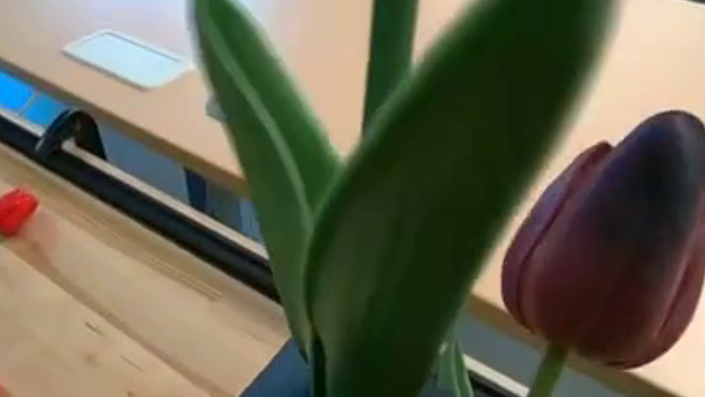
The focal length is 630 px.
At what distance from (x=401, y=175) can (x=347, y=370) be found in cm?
2.6

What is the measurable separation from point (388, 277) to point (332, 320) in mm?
11

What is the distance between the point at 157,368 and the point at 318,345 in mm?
401

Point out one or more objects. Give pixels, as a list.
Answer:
- maroon tulip [618, 241]

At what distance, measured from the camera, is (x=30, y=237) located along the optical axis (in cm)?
53.9

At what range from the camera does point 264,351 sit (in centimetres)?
46.0

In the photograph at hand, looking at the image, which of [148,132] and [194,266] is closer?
[194,266]

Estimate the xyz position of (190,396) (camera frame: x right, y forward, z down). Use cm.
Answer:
(-11.4, 42.4, 14.0)

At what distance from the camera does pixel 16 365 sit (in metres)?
0.432

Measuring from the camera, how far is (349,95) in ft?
2.534

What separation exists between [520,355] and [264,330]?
0.208m

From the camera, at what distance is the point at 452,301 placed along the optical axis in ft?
0.228

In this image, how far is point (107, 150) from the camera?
2.350ft

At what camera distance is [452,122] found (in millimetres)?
61

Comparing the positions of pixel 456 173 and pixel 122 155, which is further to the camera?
pixel 122 155

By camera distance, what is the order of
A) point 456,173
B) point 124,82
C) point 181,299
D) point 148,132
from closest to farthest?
point 456,173 → point 181,299 → point 148,132 → point 124,82

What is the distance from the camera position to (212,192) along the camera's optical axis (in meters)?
0.667

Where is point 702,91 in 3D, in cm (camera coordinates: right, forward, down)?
(42.1, 82.9, -12.6)
